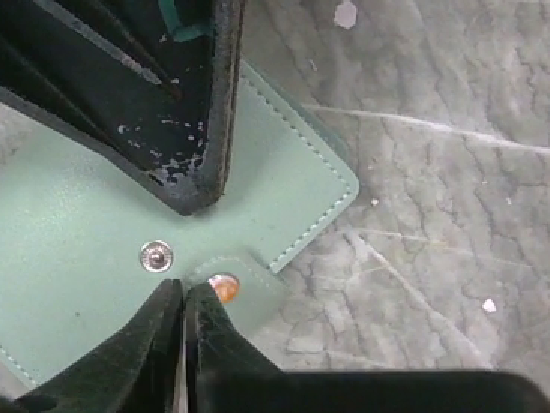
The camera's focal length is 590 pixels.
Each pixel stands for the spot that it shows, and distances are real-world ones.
Distance, the spot at pixel <534, 328> to the spot at pixel <326, 286>?
=> 6.5 centimetres
Range to the spot at pixel <406, 113>?
=> 17.9 centimetres
Quick sanity check: the spot at pixel <158, 296> more than 30 centimetres out from the camera? (yes/no)
=> no
I want to know how far the spot at pixel <317, 42> is from the spot at pixel <406, 113>.
=> 3.3 centimetres
From the spot at pixel <457, 319>, how far is the spot at pixel <158, 296>?
=> 10.0 centimetres
What's the depth to the spot at pixel <457, 319>?
=> 18.8 centimetres
Compute the depth of the spot at pixel <317, 42> in camera coordinates.
=> 17.5 centimetres
